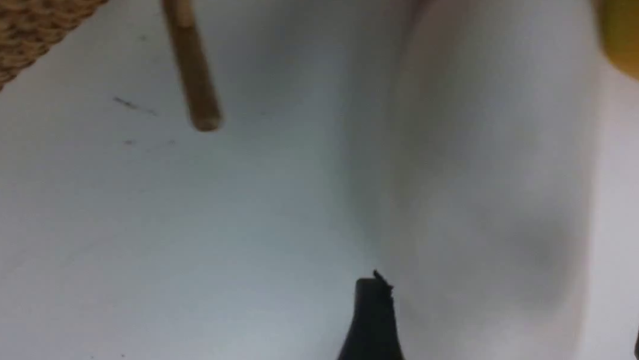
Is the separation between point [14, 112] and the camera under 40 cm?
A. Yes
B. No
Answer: A. Yes
